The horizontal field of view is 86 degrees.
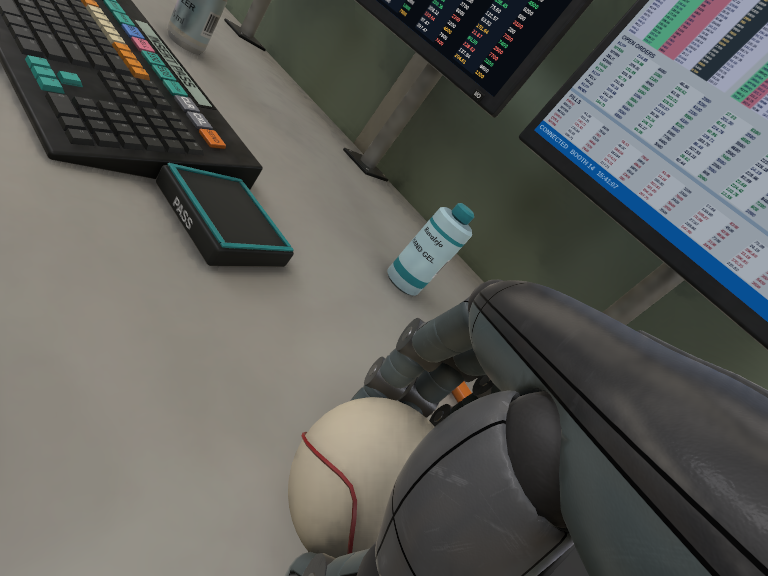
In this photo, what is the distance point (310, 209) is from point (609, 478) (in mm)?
542

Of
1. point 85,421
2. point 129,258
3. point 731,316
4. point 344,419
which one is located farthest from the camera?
point 731,316

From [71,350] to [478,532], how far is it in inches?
9.47

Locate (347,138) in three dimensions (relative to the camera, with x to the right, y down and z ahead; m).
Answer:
(-0.092, -0.376, 1.030)

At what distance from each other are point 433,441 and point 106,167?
384mm

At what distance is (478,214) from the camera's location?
906mm

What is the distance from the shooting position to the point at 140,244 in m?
0.32

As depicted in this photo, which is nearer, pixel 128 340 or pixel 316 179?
pixel 128 340

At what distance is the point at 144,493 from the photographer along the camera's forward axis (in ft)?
0.65

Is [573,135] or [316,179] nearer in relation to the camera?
[573,135]

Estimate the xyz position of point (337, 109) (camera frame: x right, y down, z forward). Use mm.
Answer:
(-125, -482, 1106)

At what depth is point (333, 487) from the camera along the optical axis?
14.8cm

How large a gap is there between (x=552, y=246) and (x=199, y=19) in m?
0.76

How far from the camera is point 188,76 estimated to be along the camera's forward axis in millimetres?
517

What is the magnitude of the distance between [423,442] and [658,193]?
1.674 ft

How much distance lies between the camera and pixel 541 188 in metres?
0.83

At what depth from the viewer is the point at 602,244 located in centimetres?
77.8

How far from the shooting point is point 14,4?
1.386 ft

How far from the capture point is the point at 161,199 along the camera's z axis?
374 mm

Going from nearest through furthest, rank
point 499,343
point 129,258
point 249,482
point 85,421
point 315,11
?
point 499,343 → point 85,421 → point 249,482 → point 129,258 → point 315,11

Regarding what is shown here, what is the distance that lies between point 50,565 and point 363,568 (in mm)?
142

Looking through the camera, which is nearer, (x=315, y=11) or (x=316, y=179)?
(x=316, y=179)

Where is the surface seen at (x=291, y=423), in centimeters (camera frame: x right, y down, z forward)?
(-6.4, 9.4, 28.4)
